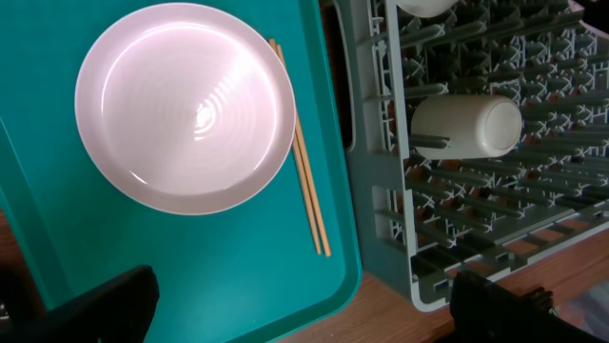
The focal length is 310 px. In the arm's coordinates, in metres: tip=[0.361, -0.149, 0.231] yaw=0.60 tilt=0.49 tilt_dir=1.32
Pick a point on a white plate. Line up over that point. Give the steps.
White plate: pixel (185, 100)
Where the gripper would land: (219, 175)
Offset right in the image: about -0.029 m
Offset up in the image: about 0.072 m
Image right, in the arm's axes = (cos(yaw), sin(yaw)) = (cos(0.60), sin(0.60)) = (0.825, 0.565)
Image up, in the arm's axes = (-sin(yaw), cos(yaw)) = (-0.565, 0.825)
Move = offset right * image right + offset up * image up = -0.029 * (0.825, 0.565) + 0.072 * (-0.565, 0.825) = (-0.065, 0.043) m
Goal = tip + move = (0.361, -0.149) + (-0.065, 0.043) = (0.296, -0.106) m
Distance to move = sqrt((-0.065)^2 + 0.043^2) = 0.078 m
Already lined up (within 0.02 m)? 0.078 >= 0.02, so no
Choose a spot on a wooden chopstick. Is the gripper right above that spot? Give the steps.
Wooden chopstick: pixel (301, 155)
Where the gripper would land: (219, 175)
Offset right in the image: about 0.087 m
Offset up in the image: about 0.017 m
Image right, in the arm's axes = (cos(yaw), sin(yaw)) = (cos(0.60), sin(0.60)) = (0.825, 0.565)
Image up, in the arm's axes = (-sin(yaw), cos(yaw)) = (-0.565, 0.825)
Move = offset right * image right + offset up * image up = 0.087 * (0.825, 0.565) + 0.017 * (-0.565, 0.825) = (0.062, 0.063) m
Goal = tip + move = (0.361, -0.149) + (0.062, 0.063) = (0.423, -0.086) m
Distance to move = sqrt(0.062^2 + 0.063^2) = 0.088 m
Lined up (within 0.02 m)? 0.088 >= 0.02, so no
